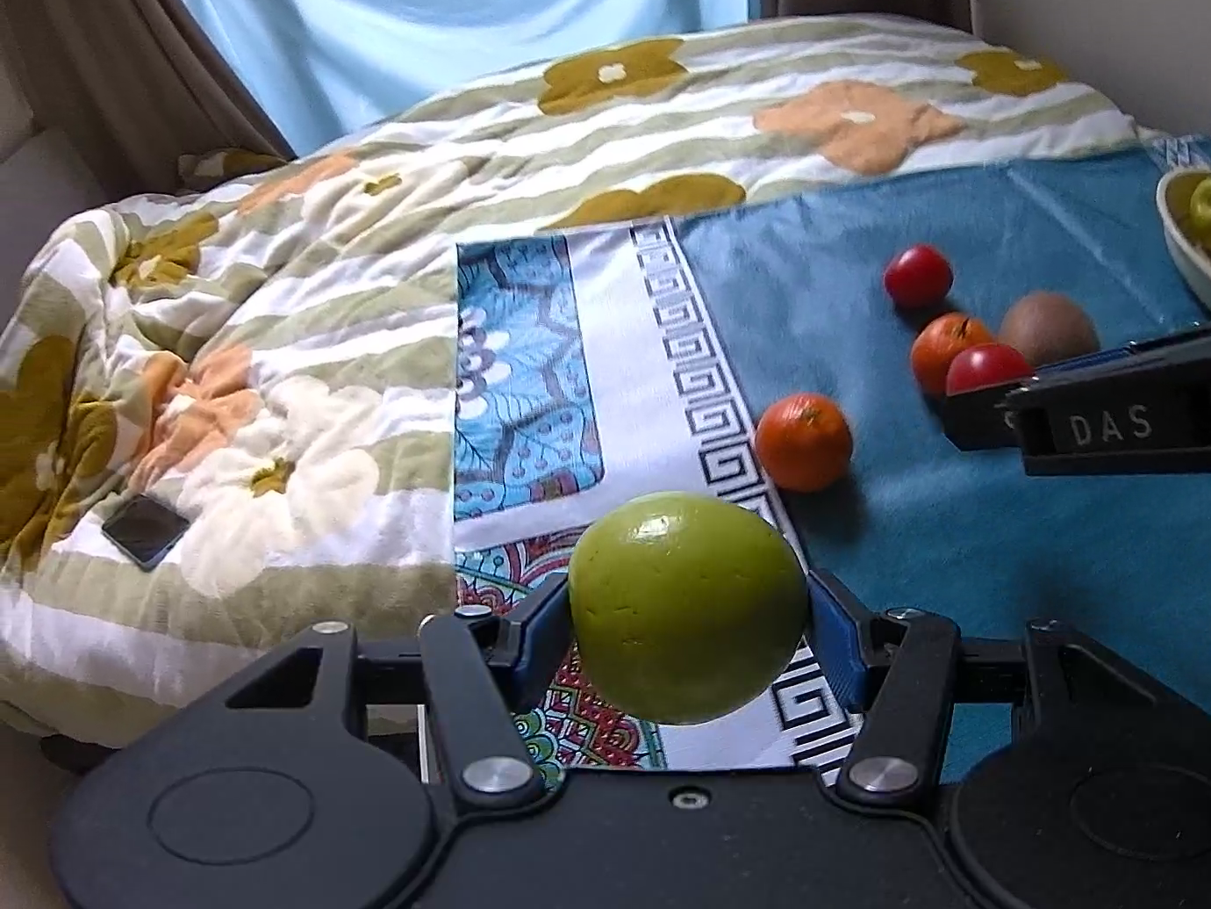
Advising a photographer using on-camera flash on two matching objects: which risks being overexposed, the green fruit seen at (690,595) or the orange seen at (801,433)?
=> the green fruit
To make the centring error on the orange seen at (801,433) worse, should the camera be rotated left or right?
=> left
